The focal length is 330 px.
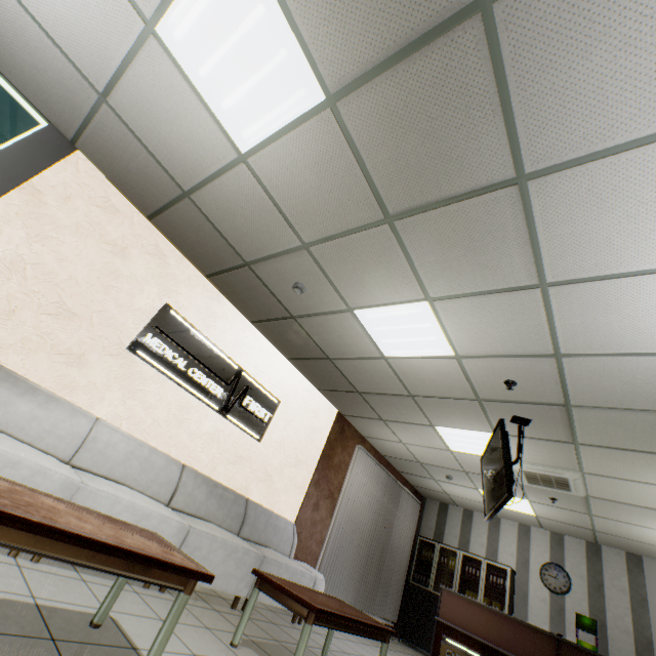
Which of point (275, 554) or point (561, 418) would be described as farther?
point (275, 554)

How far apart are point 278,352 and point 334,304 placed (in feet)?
6.68

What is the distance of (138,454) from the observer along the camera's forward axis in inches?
146

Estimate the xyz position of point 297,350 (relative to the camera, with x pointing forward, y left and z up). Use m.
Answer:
(5.41, 0.50, -0.36)

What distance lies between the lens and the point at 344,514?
21.9 feet

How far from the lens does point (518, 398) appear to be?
4168 mm

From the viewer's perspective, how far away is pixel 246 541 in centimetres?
445

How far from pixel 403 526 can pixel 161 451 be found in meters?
6.98

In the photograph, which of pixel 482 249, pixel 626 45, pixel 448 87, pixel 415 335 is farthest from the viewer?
pixel 415 335

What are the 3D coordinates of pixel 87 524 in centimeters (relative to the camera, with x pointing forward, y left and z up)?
(168, 123, -101)

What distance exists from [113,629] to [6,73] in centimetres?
485

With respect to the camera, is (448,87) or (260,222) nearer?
(448,87)

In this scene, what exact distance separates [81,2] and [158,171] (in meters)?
1.28

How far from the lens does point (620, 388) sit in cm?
338

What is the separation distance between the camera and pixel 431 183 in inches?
97.4

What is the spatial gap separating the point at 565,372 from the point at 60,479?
482 centimetres

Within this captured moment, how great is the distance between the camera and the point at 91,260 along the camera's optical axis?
3.69 m

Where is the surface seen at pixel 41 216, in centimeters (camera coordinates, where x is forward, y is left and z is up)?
(337, 294, 114)

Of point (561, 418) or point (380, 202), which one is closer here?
point (380, 202)

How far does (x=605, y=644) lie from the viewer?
6.34 meters

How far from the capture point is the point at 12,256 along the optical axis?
3182mm

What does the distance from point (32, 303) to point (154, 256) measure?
1.37 meters

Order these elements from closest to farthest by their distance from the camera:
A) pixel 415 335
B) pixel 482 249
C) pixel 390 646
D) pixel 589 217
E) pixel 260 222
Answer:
pixel 589 217, pixel 482 249, pixel 260 222, pixel 415 335, pixel 390 646
